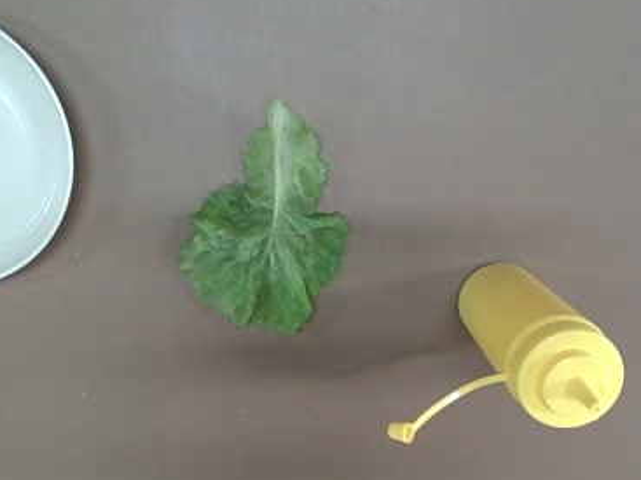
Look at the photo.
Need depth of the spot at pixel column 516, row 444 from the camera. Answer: 0.564 m
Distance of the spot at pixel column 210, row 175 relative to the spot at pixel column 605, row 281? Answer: 0.321 m
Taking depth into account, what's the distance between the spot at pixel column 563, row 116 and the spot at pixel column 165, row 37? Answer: 0.296 m
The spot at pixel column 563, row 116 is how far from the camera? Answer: 0.512 m
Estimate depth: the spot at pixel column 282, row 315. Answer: 0.520 m
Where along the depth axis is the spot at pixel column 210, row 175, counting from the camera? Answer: 0.517 m
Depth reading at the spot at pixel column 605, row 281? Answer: 0.537 m
